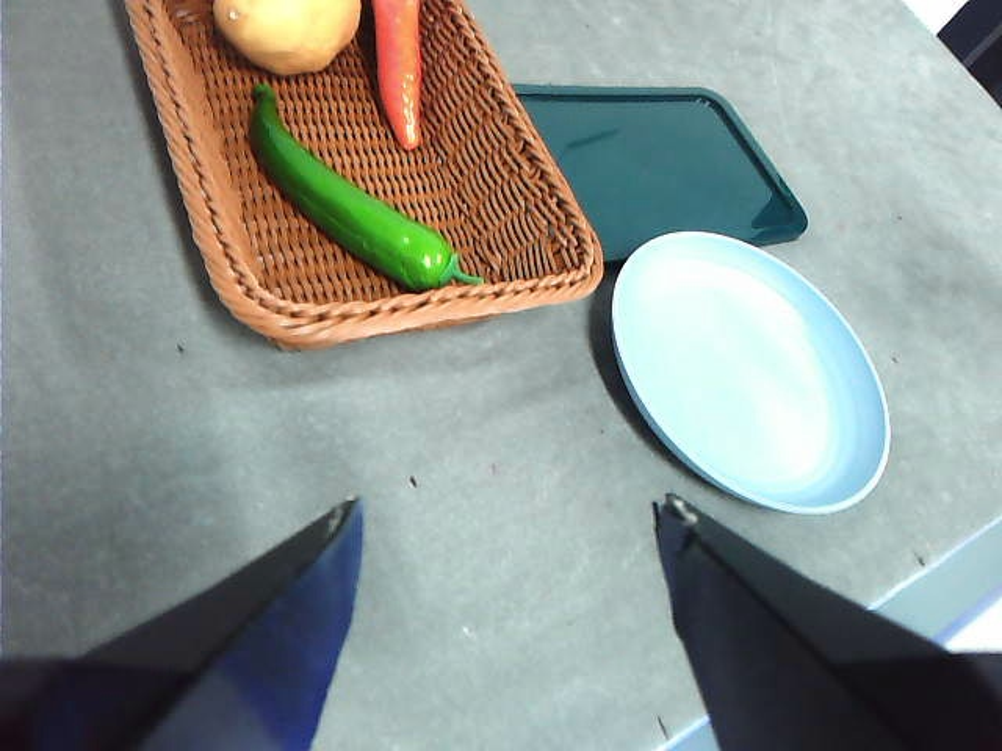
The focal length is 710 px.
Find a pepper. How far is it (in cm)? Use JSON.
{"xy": [395, 243], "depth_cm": 35.7}
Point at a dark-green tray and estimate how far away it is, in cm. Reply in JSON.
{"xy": [655, 163], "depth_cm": 54.7}
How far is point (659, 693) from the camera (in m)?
0.333
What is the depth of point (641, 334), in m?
0.449
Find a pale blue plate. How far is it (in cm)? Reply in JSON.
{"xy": [753, 379], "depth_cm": 46.6}
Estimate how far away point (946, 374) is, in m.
0.555
